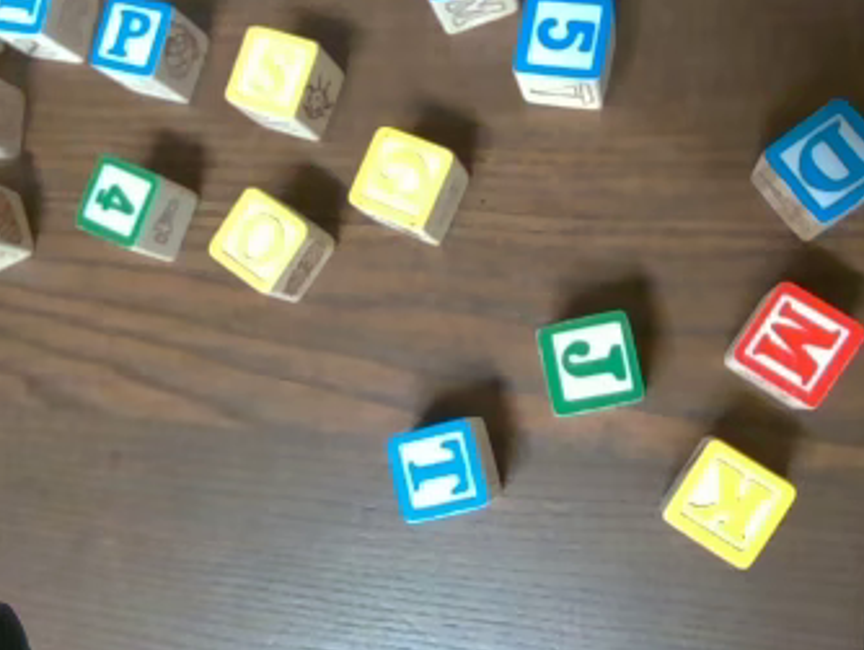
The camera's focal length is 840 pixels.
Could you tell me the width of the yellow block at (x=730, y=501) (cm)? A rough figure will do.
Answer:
3 cm.
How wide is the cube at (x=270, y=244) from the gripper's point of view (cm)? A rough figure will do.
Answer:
4 cm.
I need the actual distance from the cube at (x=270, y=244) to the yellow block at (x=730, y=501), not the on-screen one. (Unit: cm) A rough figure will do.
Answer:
18 cm.
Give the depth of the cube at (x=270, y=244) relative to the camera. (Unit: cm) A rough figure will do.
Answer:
30 cm.
